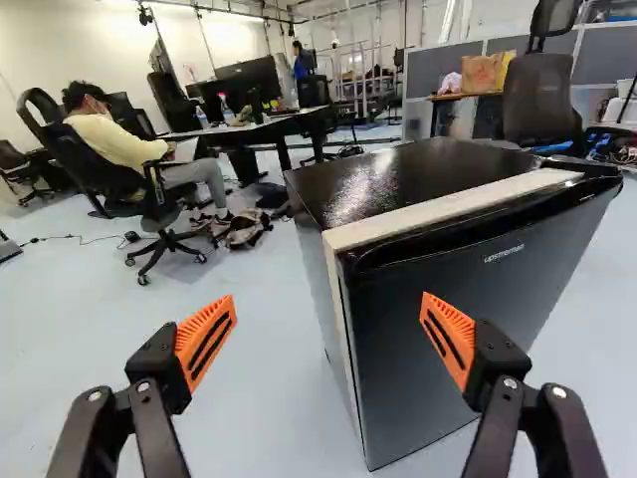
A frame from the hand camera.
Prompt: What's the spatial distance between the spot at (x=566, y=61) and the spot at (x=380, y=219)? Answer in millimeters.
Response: It's about 1723 mm.

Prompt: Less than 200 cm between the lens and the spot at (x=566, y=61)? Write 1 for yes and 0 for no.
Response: 1

